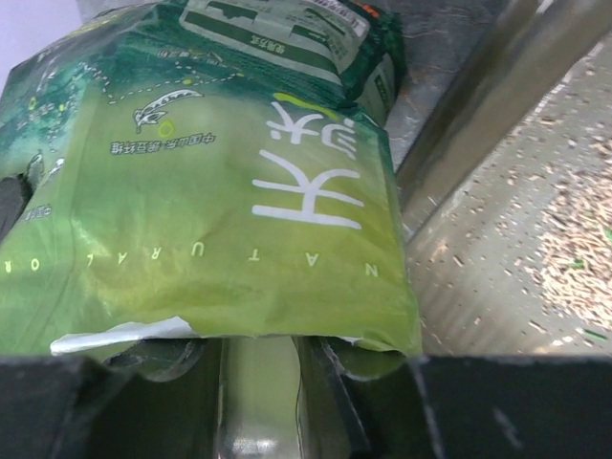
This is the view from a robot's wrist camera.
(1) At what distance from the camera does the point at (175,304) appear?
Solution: approx. 9.1 cm
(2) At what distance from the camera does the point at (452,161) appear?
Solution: approx. 26.3 cm
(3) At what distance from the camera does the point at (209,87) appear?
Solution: approx. 12.9 cm
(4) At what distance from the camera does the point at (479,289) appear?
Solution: approx. 29.3 cm
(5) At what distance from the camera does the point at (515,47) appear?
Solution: approx. 20.8 cm
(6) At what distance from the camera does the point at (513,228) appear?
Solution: approx. 25.3 cm
